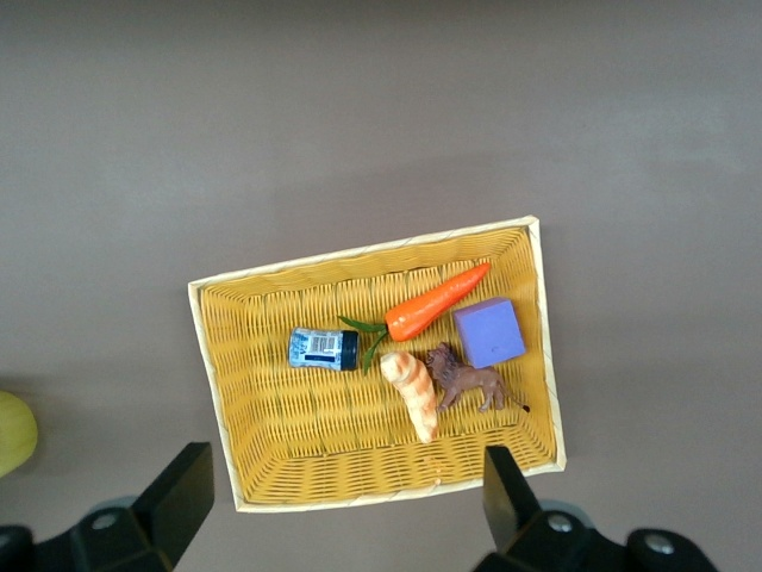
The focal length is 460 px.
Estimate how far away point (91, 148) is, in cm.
55.6
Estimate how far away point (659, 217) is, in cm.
55.4
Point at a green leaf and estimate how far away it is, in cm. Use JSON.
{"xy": [355, 324], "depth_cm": 54.7}
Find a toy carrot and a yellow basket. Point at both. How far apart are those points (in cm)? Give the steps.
Toy carrot: pixel (408, 318), depth: about 53.0 cm
Yellow basket: pixel (316, 437), depth: about 58.2 cm
Gap across the image: about 19.2 cm
Depth gap = 58.2 - 53.0 = 5.2 cm
Distance = sqrt(gap across the image^2 + depth gap^2) = sqrt(19.2^2 + 5.2^2) = 19.9 cm
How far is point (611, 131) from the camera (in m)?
0.546
